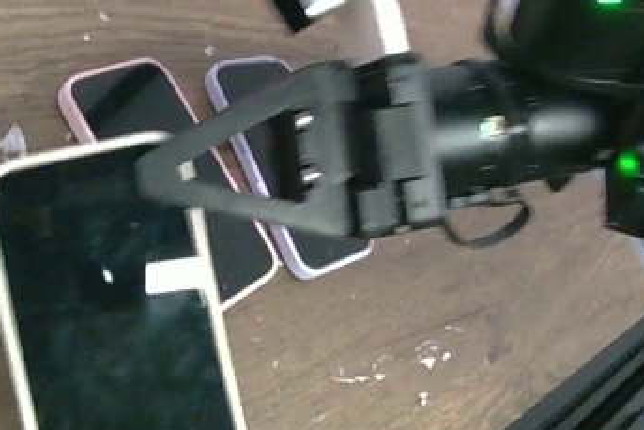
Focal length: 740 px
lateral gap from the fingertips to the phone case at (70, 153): 92 millimeters to the left
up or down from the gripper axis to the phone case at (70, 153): down
